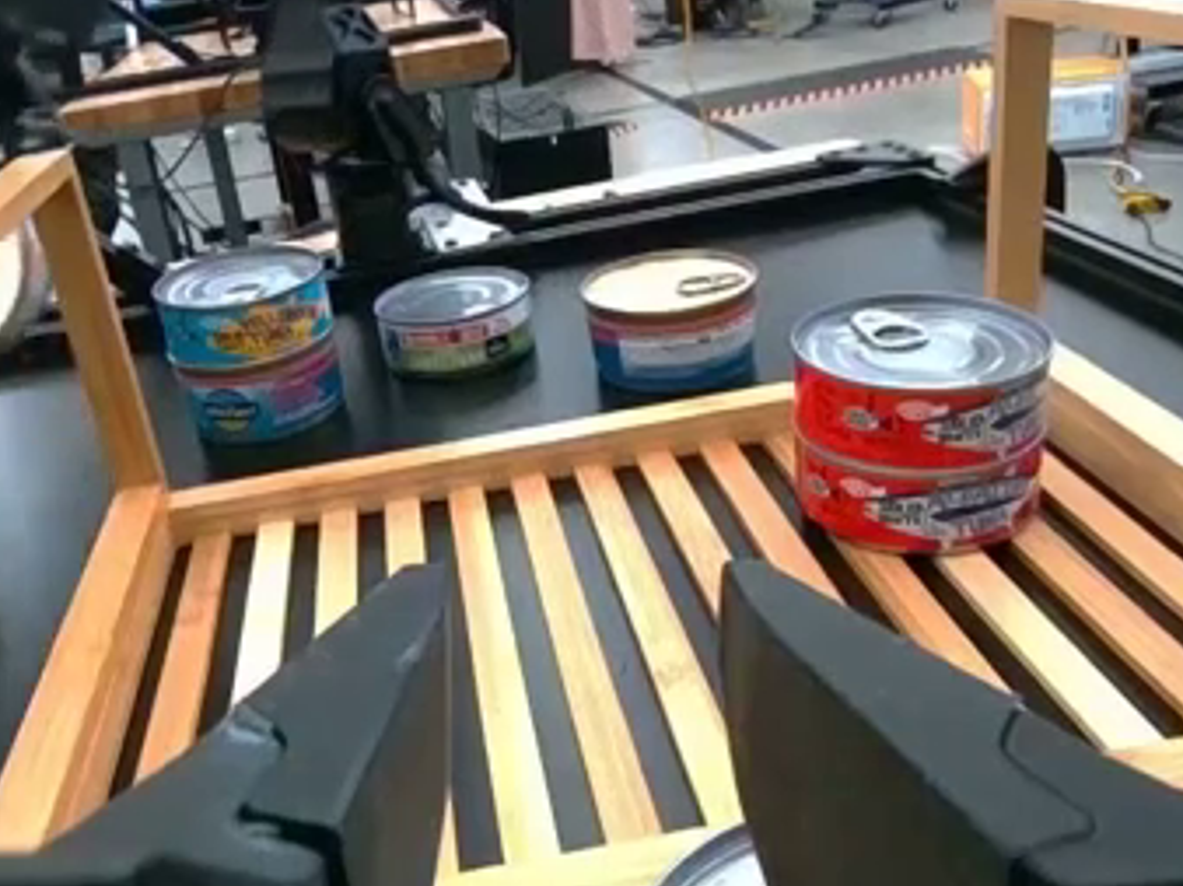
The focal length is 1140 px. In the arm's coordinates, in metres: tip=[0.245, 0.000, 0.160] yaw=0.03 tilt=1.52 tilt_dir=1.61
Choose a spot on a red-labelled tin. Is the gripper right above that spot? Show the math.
Red-labelled tin: pixel (918, 425)
Going straight down, the gripper lands: below the picture
Gap right in the picture ≈ 0.123 m
Gap up in the picture ≈ 0.252 m
Picture right, in the arm's axes = (cos(yaw), sin(yaw)) = (cos(0.03), sin(0.03)) = (1.000, 0.030)
Picture up, in the arm's axes = (-sin(yaw), cos(yaw)) = (-0.030, 1.000)
Move = gap right × picture right + gap up × picture up = 0.123 × (1.000, 0.030) + 0.252 × (-0.030, 1.000) = (0.115, 0.256) m
Goal = tip + move = (0.245, 0.000) + (0.115, 0.256) = (0.360, 0.256) m
Length of the move = √(0.115² + 0.256²) = 0.281 m
Lined up (within 0.02 m)? 0.281 ≥ 0.02, so no
